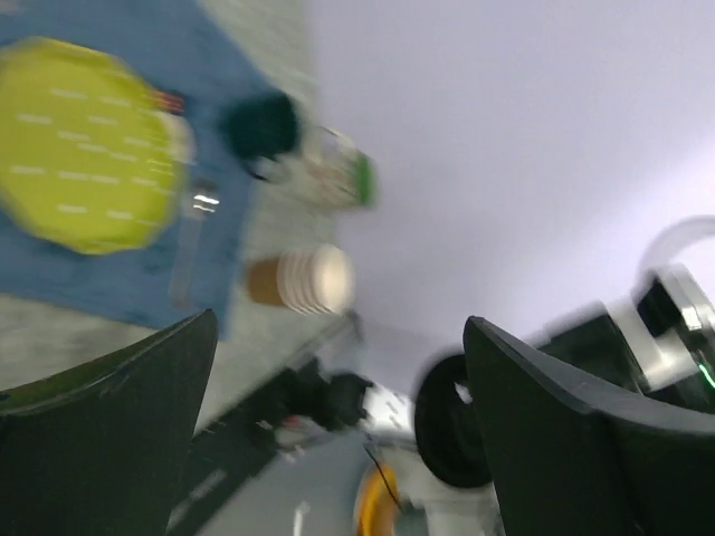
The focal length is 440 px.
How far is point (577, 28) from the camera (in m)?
0.675
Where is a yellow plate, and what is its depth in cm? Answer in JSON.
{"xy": [91, 184], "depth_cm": 42.5}
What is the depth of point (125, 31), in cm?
46.6
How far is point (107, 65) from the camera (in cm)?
43.2
